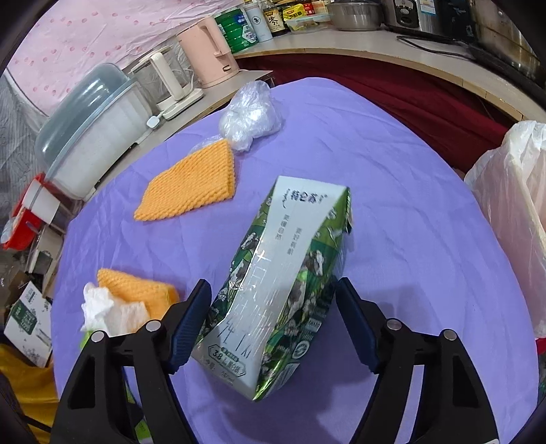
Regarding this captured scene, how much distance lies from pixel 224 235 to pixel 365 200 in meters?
0.121

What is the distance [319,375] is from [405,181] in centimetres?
16.2

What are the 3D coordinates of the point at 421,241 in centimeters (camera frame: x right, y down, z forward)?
(10.6, 0.9, 12.6)

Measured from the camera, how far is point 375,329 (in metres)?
0.070

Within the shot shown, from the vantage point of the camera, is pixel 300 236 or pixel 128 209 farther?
pixel 128 209

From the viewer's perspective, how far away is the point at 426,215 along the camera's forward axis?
0.437ft

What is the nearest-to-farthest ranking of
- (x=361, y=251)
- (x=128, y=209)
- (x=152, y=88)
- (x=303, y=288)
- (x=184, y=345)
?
(x=184, y=345), (x=303, y=288), (x=361, y=251), (x=128, y=209), (x=152, y=88)

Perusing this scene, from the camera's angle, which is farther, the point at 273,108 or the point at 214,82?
the point at 214,82

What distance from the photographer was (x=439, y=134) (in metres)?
0.331

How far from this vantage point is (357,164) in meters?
0.177

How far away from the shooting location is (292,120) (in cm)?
24.2

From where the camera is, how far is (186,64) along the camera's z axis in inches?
21.51

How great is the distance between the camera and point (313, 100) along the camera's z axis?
0.846 ft

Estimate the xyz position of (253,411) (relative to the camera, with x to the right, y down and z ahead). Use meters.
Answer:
(-0.014, 0.118, 0.099)

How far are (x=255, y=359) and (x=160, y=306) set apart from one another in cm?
10.3

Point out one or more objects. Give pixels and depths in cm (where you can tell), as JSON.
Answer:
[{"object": "white trash bag", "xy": [512, 212]}, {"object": "green-and-white milk carton", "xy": [290, 239], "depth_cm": 10.6}]

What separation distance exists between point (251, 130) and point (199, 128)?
0.157 metres

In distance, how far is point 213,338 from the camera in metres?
0.093
